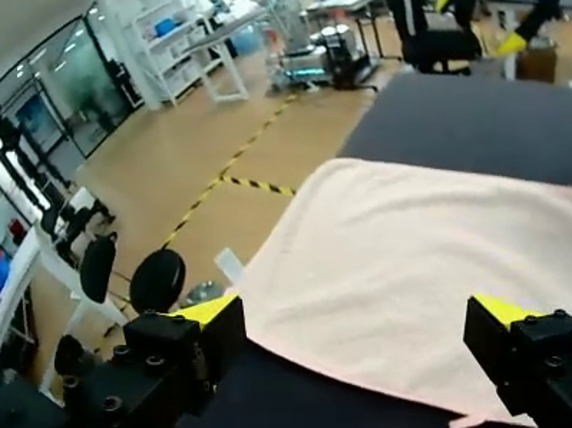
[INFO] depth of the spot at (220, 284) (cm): 144.7
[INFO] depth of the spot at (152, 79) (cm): 334.6
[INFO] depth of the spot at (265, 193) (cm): 174.1
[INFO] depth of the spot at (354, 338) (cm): 31.6
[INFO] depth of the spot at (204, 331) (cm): 8.8
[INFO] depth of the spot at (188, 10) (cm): 317.3
